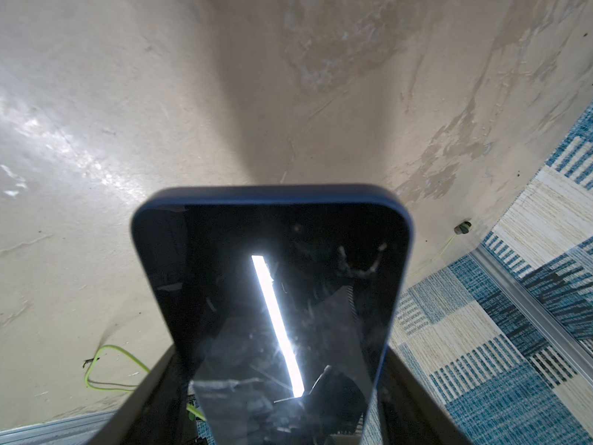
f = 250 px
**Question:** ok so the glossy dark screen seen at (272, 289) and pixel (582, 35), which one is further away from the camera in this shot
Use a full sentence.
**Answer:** Checking the glossy dark screen seen at (272, 289) against pixel (582, 35), the farther from the camera turns out to be pixel (582, 35).

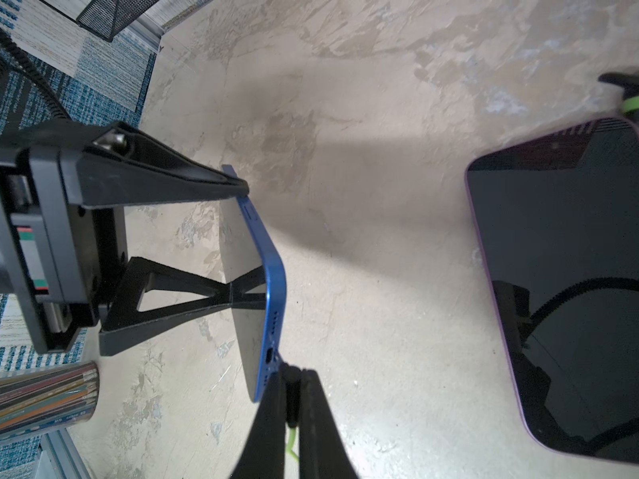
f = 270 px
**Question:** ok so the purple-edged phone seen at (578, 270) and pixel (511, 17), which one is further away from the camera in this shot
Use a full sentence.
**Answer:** Checking the purple-edged phone seen at (578, 270) against pixel (511, 17), the farther from the camera turns out to be pixel (511, 17).

